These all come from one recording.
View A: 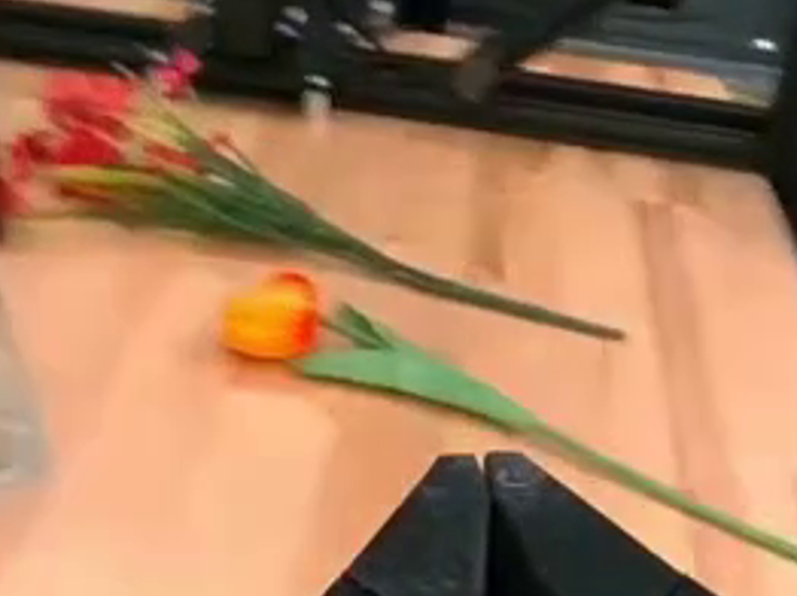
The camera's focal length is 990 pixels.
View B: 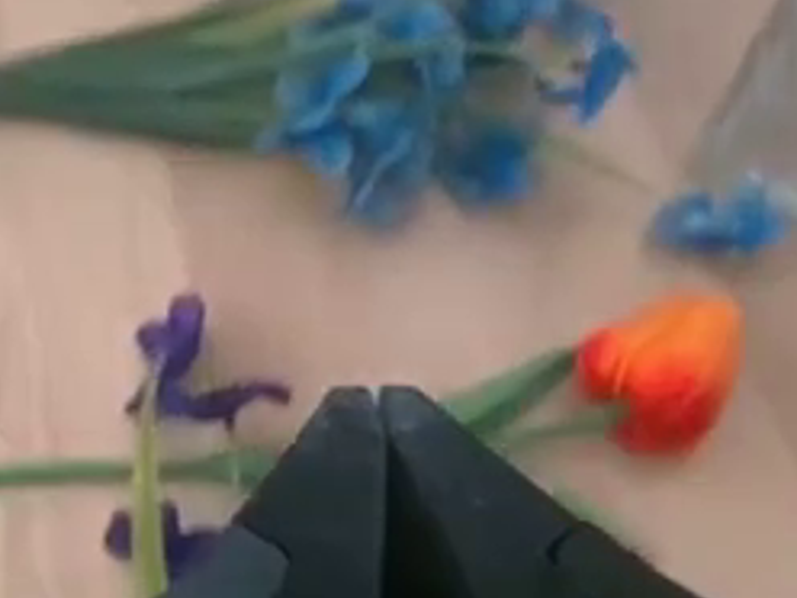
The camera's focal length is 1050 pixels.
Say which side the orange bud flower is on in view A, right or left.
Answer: Left
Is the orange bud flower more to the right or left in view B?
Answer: Right
